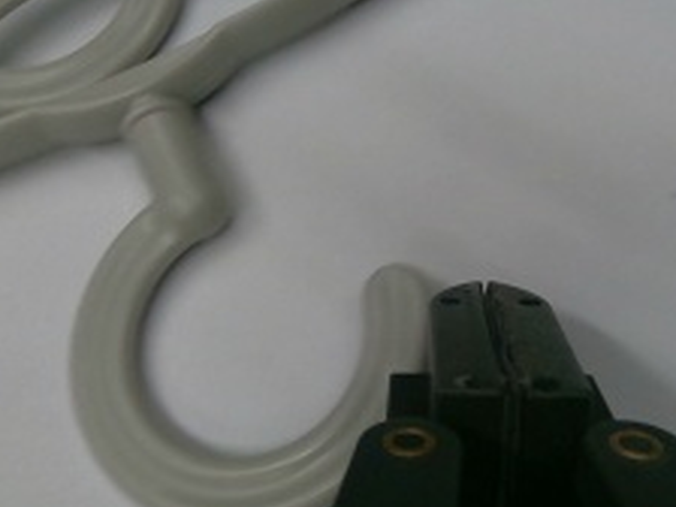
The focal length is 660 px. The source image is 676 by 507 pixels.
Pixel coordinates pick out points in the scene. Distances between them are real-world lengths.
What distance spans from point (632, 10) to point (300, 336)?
0.324 ft

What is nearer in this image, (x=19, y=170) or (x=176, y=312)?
(x=176, y=312)

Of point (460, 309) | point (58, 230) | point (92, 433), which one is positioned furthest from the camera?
point (58, 230)

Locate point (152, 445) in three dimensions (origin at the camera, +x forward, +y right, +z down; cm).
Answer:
(11.5, -3.1, 3.3)

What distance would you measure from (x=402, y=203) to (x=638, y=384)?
0.05 metres

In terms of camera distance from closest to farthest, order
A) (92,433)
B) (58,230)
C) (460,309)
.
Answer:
(460,309)
(92,433)
(58,230)

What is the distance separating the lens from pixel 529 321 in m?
0.08

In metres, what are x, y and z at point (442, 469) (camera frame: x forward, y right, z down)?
(0.062, 0.010, 0.021)

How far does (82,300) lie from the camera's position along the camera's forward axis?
5.08 inches

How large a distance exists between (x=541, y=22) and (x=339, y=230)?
64 mm

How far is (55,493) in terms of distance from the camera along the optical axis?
0.381 ft

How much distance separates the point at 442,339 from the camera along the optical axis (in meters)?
0.08

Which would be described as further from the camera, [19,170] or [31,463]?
[19,170]

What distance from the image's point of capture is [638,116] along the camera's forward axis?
0.414 ft

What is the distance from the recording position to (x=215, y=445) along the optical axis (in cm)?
11.4

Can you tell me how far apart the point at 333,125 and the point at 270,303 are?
4.0 cm

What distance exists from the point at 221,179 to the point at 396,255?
0.04 m

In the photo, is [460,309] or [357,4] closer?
[460,309]

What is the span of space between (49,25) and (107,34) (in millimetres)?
20

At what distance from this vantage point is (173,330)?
12.5 centimetres

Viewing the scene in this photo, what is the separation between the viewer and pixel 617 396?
10.4 centimetres

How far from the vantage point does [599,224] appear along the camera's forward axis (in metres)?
0.12

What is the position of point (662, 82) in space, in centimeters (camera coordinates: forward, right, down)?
(12.8, 6.6, -3.5)
